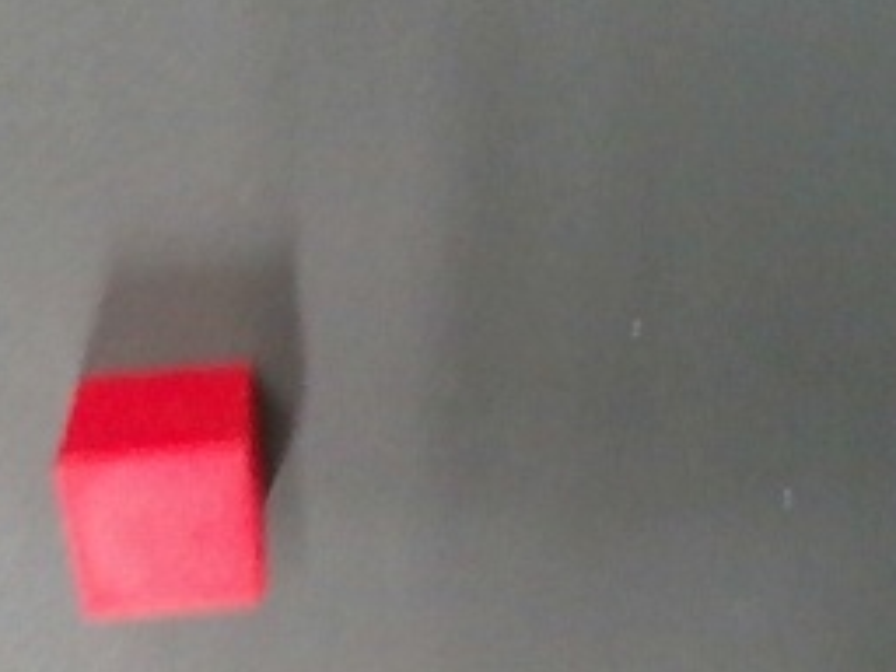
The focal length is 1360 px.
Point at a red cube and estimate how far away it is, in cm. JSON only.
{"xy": [162, 484], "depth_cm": 24.6}
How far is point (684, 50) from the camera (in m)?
0.242
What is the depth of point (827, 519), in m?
0.294
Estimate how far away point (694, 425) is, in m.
0.282
